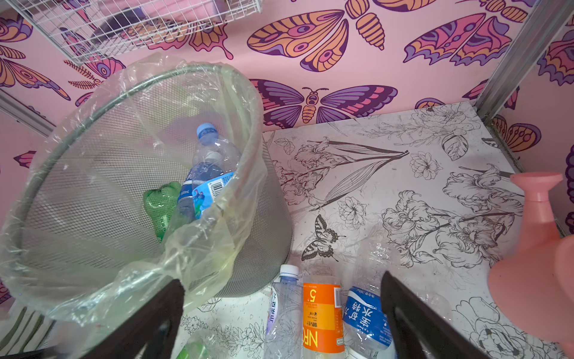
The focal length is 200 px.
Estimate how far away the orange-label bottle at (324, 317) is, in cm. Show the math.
Real span: about 5.5 cm
Edge pixels: (303, 318), (341, 317)
Apparent span = sqrt((341 - 303)^2 + (318 - 317)^2) = 38 px
Depth = focal length * real span / apparent span = 200 * 5.5 / 38 = 28.9 cm
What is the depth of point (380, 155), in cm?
45.6
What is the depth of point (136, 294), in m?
0.13
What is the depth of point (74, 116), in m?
0.25
